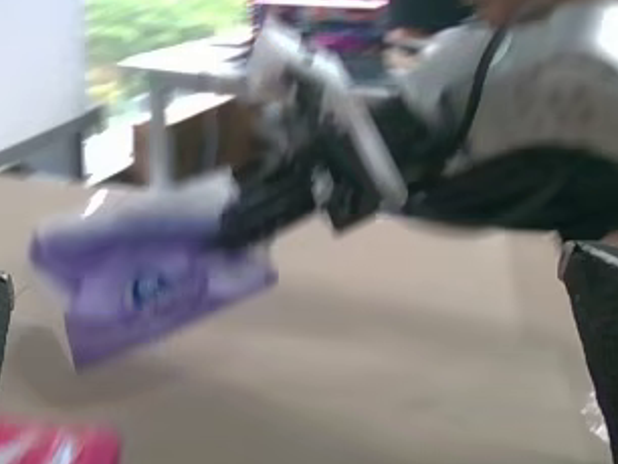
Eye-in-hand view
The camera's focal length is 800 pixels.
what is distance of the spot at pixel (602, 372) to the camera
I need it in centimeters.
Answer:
It's roughly 9.3 cm from the lens.
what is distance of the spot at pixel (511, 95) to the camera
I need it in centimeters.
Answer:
It's roughly 38.1 cm from the lens.
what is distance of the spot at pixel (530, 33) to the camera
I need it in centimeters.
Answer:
It's roughly 38.5 cm from the lens.
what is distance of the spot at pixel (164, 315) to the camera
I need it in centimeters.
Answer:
It's roughly 43.9 cm from the lens.
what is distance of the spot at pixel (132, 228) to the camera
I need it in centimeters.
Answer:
It's roughly 43.8 cm from the lens.
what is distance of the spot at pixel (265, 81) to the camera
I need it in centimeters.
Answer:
It's roughly 40.5 cm from the lens.
